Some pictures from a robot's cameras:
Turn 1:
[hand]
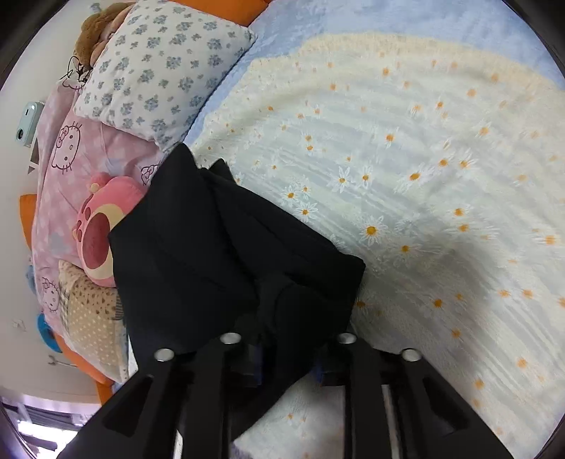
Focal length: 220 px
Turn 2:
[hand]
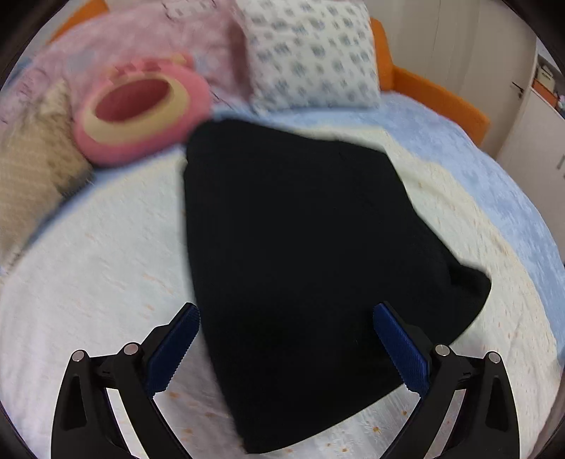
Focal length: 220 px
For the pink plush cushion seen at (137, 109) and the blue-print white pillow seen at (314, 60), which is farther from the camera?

The blue-print white pillow

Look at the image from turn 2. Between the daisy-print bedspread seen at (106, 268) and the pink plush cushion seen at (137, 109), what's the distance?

Roughly 30.2cm

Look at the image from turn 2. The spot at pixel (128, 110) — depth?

Roughly 27.4cm

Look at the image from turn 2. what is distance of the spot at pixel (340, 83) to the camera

Roughly 44.5cm

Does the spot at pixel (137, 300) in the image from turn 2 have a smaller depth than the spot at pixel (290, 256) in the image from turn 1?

No

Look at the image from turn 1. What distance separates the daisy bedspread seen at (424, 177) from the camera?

Roughly 9.7cm

